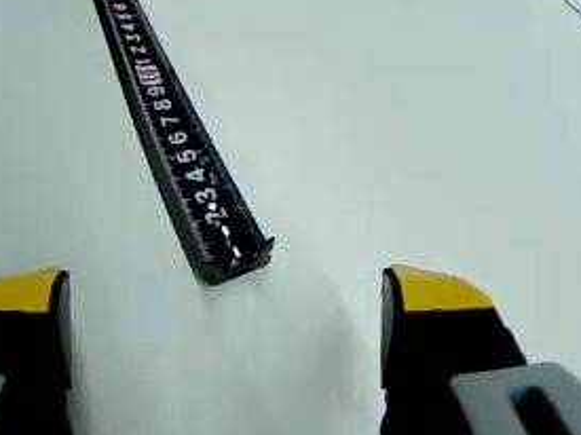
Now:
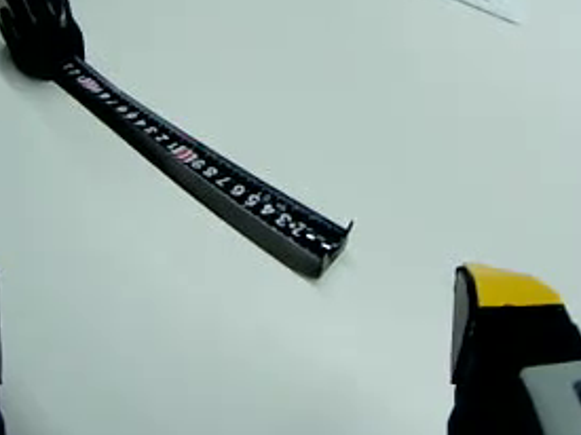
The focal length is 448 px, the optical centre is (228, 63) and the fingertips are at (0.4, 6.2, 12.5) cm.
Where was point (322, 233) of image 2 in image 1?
[239, 234]
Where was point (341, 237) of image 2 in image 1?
[260, 248]
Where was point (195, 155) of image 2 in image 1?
[160, 79]
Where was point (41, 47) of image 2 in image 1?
out of view
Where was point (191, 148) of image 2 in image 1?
[160, 71]
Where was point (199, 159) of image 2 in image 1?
[161, 85]
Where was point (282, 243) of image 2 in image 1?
[185, 226]
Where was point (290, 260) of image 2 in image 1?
[191, 250]
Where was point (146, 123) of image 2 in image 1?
[134, 29]
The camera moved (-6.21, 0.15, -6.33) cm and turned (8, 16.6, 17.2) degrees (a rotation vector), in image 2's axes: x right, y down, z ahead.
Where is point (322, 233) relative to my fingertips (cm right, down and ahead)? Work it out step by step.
Match in image 1: (239, 234)
Lens distortion: large, but it mostly cancels out here
Without the rotation = (239, 234) rotated by (-8, -16.6, -17.2) degrees = (170, 322)
Disparity in x = 170 − 322 = -152 px
Pixels from centre = 170 − 228 = -58 px
Depth = (focal length × move right − pixels from centre × move ahead) / disparity = (448 × (-6.21) − (-58) × (-6.33)) / (-152) = (-2782.08 − 367.14) / (-152) = -3149.22 / (-152) = 20.7 cm
Right of the camera ≈ 4.7 cm
Down from the camera ≈ 8.4 cm
Offset = (right, down, depth) − fingertips = (4.7, 8.4, 20.7) − (0.4, 6.2, 12.5) = (4.3, 2.2, 8.2) cm
Would closing now pinch that exact spot? no
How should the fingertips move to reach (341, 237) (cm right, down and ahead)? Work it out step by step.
Match in image 1: (260, 248)
Lens distortion: large, but it mostly cancels out here
Without the rotation = (260, 248) rotated by (-8, -16.6, -17.2) degrees = (196, 327)
Disparity in x = 196 − 341 = -145 px
Pixels from centre = 196 − 228 = -32 px
Depth = (focal length × move right − pixels from centre × move ahead) / disparity = (448 × (-6.21) − (-32) × (-6.33)) / (-145) = (-2782.08 − 202.56) / (-145) = -2984.64 / (-145) = 20.6 cm
Right of the camera ≈ 5.6 cm
Down from the camera ≈ 8.7 cm
Offset = (right, down, depth) − fingertips = (5.6, 8.7, 20.6) − (0.4, 6.2, 12.5) = (5.2, 2.5, 8.1) cm
Would closing now pinch that exact spot? no
